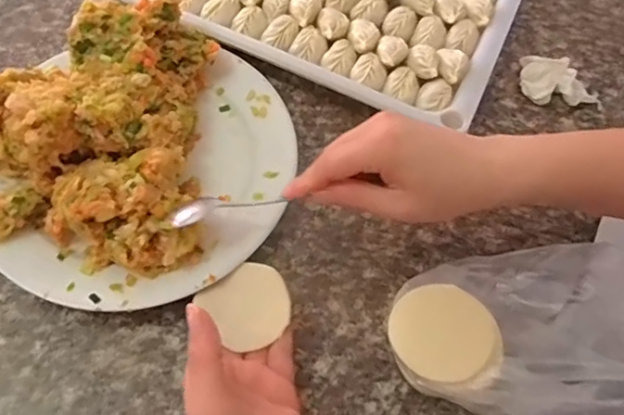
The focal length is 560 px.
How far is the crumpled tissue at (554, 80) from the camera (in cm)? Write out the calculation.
Edges: (520, 90), (597, 94)
Actual span: about 7.1 cm
Span in the image = sqrt((597 - 520)^2 + (94 - 90)^2) = 77 px
Depth = focal length * actual span / span in the image = 560 * 7.1 / 77 = 51.6 cm
